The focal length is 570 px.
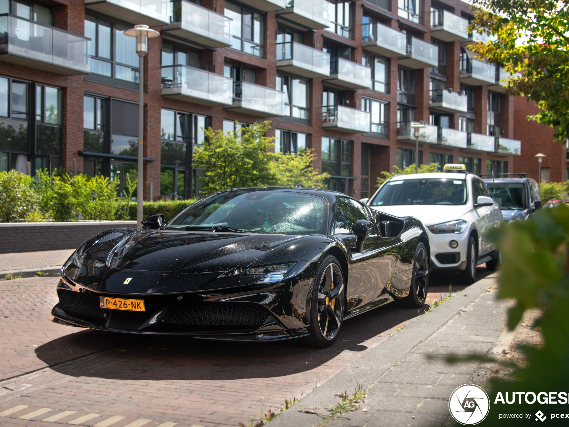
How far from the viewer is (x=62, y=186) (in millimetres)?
14838

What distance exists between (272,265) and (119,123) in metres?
21.0

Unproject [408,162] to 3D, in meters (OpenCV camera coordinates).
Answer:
(9.21, -3.77, 42.01)

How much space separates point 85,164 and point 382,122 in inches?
914

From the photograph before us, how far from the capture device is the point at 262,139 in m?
20.0

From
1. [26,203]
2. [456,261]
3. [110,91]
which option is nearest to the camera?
[456,261]

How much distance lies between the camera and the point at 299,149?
3104 cm

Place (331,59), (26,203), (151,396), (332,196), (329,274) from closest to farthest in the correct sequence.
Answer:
(151,396) < (329,274) < (332,196) < (26,203) < (331,59)

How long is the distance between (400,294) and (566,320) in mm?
5858

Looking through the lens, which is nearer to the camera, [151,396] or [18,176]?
[151,396]

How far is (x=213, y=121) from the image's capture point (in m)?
27.4

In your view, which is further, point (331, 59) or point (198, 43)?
point (331, 59)

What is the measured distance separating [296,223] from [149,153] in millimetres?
20463

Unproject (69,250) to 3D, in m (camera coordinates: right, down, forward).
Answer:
(-5.22, 0.90, 13.72)

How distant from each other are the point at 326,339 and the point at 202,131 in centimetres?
2361

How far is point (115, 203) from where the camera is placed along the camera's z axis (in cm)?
1634

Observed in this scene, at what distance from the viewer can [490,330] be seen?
4.76 metres

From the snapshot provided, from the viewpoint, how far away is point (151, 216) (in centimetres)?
578

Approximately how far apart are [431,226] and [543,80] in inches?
210

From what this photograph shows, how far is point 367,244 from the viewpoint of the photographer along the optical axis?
561cm

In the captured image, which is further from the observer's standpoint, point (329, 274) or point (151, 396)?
point (329, 274)

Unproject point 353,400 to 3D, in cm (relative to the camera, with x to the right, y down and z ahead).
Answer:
(38, 103, 311)

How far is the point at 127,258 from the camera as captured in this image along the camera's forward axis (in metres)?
4.50
